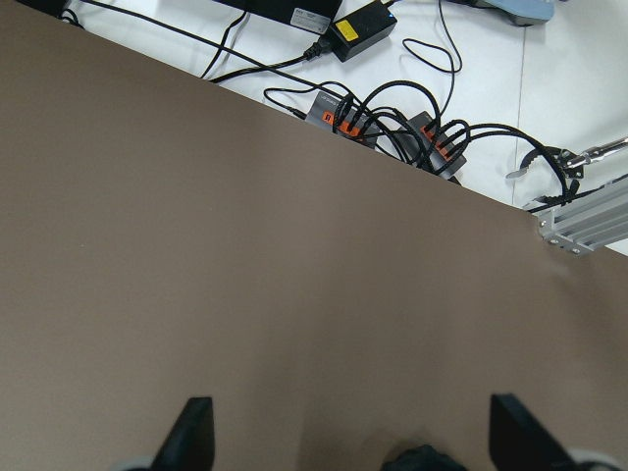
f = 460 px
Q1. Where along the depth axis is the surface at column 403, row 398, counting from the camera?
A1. About 44.0 cm

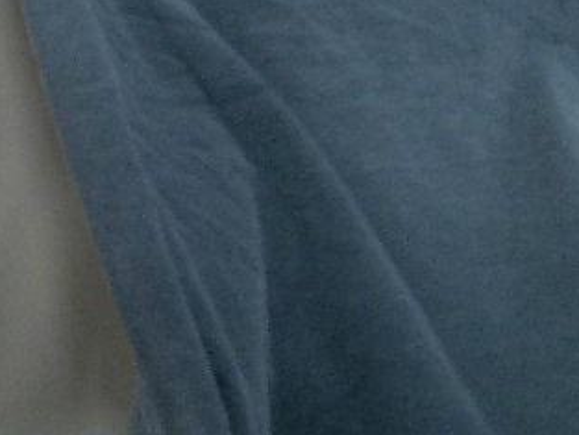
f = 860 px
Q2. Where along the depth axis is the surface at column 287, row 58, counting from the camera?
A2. About 35.1 cm

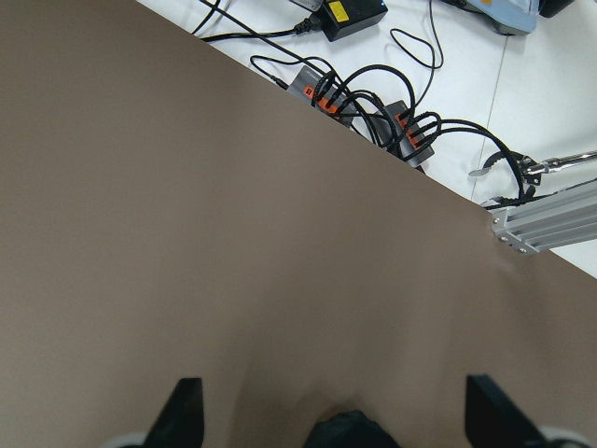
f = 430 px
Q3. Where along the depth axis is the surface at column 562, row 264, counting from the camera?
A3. About 61.3 cm

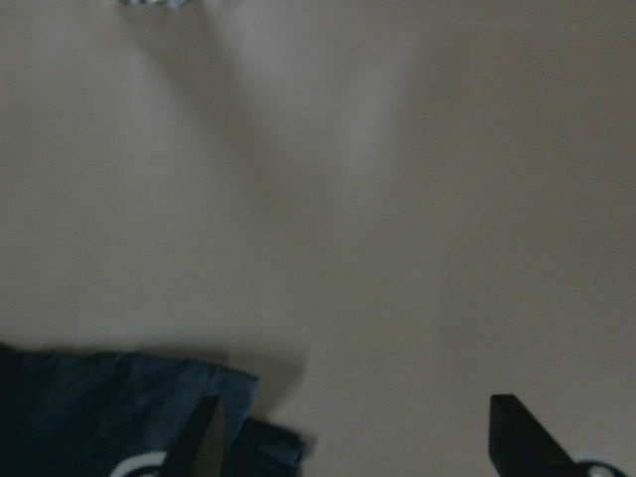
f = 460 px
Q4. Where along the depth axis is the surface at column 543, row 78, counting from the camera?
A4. About 32.2 cm

